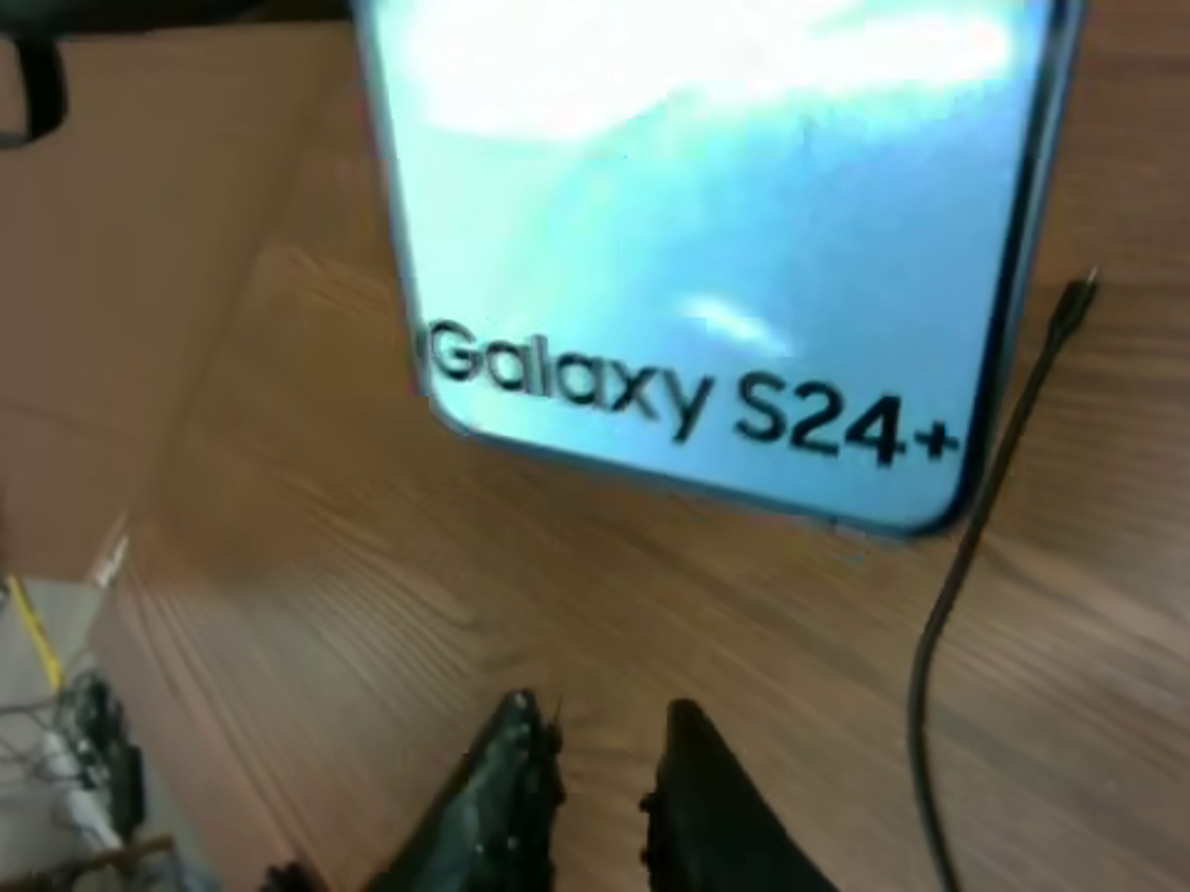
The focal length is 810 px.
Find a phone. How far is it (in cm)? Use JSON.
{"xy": [717, 184], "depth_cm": 8.3}
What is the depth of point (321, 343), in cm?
65.1
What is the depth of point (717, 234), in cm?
8.5
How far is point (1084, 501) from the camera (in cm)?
30.6
